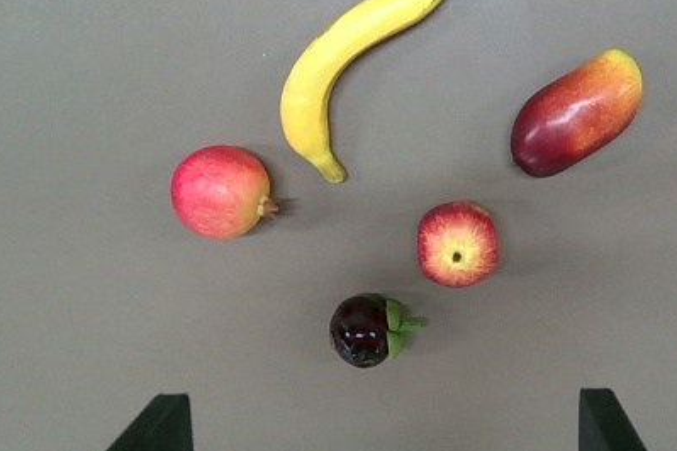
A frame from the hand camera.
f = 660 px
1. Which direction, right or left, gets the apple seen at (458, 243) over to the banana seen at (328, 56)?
left
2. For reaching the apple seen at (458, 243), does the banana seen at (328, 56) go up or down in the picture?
down
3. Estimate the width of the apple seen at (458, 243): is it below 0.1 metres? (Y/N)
Y
